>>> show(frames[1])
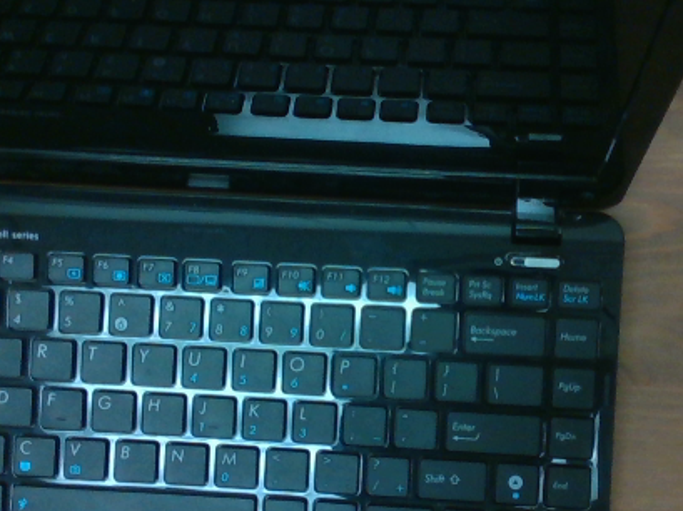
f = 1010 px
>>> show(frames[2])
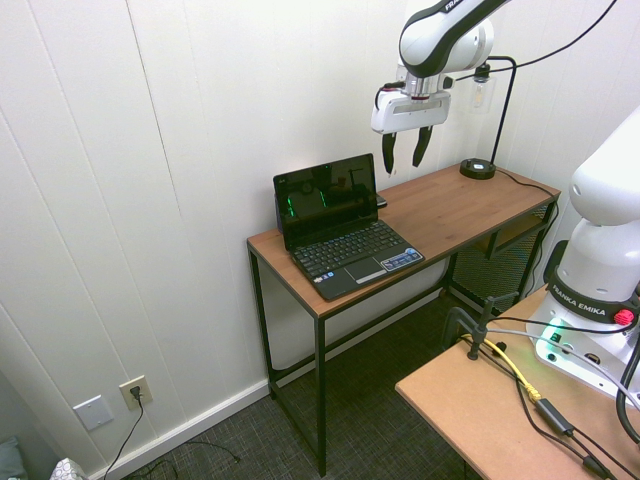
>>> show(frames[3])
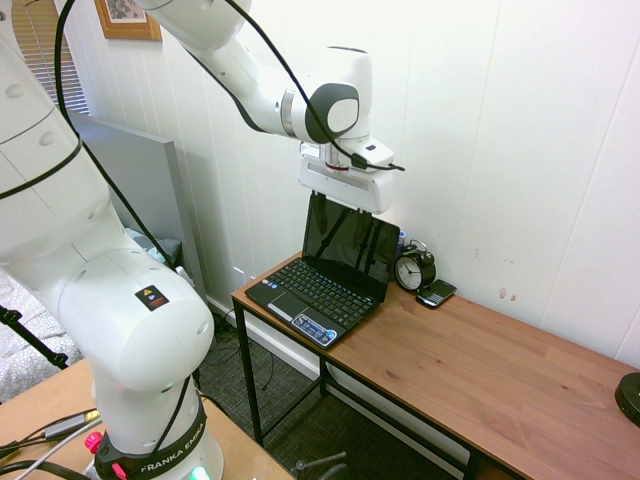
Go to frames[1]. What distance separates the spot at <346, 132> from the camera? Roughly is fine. 32 cm.
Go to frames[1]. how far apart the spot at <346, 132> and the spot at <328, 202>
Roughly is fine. 2 cm.
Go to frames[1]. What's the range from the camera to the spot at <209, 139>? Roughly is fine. 33 cm.
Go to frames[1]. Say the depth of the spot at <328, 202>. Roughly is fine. 33 cm.
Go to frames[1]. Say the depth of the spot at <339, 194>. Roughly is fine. 33 cm.
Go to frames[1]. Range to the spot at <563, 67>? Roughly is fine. 32 cm.
